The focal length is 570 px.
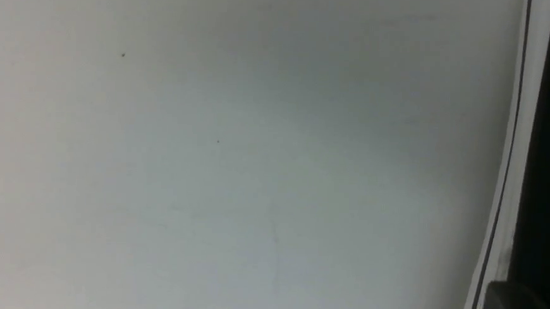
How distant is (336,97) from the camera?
0.17 metres

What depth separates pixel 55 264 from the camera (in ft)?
0.58

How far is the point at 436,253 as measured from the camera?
0.545 ft

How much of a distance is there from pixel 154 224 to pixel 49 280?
3.6 centimetres

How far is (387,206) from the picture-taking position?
0.17 m

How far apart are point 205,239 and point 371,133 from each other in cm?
5.9

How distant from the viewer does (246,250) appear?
0.17 m

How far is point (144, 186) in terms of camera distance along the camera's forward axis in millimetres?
174

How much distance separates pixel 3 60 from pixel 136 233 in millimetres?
65

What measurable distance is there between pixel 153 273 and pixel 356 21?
0.10 meters

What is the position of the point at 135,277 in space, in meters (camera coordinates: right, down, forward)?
(-0.042, 0.037, 0.174)

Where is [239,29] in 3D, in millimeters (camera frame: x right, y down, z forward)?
(-10, -37, 172)

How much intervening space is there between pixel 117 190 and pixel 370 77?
83 mm

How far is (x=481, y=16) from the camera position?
0.17 meters

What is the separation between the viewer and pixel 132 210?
17.5cm

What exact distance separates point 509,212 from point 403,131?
40 mm

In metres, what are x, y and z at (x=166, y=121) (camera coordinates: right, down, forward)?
(-0.032, -0.010, 0.174)

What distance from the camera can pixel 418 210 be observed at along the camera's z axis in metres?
0.17
